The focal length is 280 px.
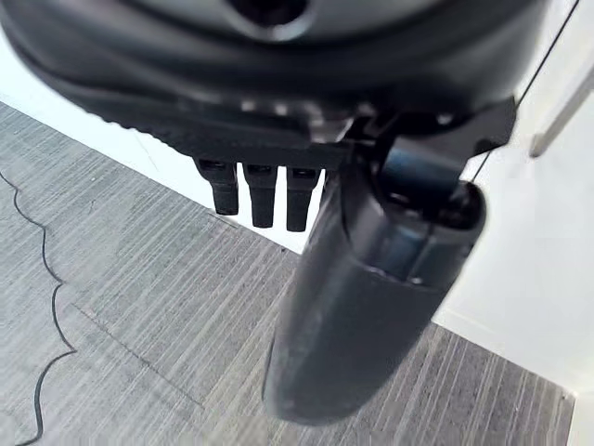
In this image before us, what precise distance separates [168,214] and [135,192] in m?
0.158

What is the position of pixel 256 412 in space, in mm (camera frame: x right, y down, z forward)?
(-112, 374, 591)

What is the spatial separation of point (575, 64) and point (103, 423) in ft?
2.887

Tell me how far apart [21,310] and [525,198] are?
1.086 m

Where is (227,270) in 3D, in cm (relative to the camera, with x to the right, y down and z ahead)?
(-22.1, 10.0, 75.7)

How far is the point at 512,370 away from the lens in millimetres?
546

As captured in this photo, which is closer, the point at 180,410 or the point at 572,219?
the point at 572,219

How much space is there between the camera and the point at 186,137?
0.067 meters

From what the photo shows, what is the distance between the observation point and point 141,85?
50mm

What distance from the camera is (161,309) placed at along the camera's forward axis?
2.327 ft

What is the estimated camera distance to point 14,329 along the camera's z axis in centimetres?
69.4

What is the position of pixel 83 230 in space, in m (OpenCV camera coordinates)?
(-0.679, -0.009, 0.842)

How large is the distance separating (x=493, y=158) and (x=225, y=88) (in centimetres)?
30.5

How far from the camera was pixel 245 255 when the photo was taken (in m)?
0.776

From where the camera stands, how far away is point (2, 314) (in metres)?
0.716

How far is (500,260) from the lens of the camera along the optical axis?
371mm

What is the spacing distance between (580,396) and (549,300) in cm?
29.4

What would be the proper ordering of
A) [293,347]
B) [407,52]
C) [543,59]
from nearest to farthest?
[407,52] < [293,347] < [543,59]

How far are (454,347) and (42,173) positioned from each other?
1374 millimetres

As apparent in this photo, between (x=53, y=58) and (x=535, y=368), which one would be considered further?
(x=535, y=368)

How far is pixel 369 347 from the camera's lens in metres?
0.066

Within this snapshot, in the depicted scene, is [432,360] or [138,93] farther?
[432,360]

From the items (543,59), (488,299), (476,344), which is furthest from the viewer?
(476,344)
